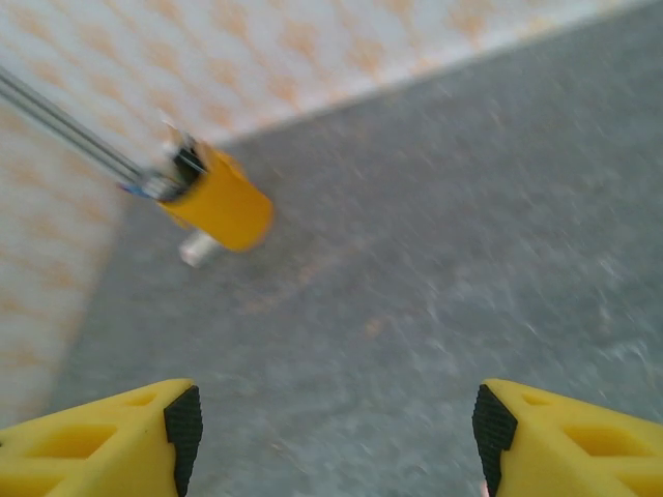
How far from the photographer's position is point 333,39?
1.815 feet

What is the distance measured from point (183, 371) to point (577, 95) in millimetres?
544

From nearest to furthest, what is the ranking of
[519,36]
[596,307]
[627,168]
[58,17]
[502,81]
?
[596,307], [627,168], [502,81], [519,36], [58,17]

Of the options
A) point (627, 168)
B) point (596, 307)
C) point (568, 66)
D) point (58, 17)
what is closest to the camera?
point (596, 307)

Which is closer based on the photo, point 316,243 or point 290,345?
point 290,345

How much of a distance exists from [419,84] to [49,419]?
55.1 centimetres

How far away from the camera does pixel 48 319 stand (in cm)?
70.3

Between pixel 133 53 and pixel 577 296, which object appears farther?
pixel 133 53

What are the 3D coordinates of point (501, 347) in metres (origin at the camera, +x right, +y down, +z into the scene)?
(0.138, 0.085, 0.335)

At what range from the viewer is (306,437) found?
38.2cm

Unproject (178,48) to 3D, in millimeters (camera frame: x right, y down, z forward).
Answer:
(-232, -292, 595)

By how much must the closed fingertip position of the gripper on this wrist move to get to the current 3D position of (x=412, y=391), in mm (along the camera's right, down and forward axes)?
(67, 94, 261)

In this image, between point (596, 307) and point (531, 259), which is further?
point (531, 259)

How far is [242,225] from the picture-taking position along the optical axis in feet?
1.73

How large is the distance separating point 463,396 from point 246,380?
0.776ft

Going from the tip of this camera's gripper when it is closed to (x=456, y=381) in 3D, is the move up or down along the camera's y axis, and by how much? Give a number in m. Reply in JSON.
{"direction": "down", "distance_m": 0.080}

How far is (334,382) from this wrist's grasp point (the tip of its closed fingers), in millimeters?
317

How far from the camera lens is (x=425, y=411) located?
1.118 ft

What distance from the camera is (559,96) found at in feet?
1.38

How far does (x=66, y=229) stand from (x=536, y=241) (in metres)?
0.79

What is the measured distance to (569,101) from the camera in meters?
0.41

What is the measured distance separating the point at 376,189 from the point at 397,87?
17.0 cm

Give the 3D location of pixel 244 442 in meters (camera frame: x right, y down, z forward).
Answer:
(-0.093, 0.202, 0.411)

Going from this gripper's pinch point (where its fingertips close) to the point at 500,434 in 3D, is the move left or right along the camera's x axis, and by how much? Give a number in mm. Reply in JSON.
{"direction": "right", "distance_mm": 32}

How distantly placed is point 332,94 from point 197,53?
21.0cm

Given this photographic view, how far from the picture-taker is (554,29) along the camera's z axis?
46.9cm

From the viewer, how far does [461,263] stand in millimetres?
387
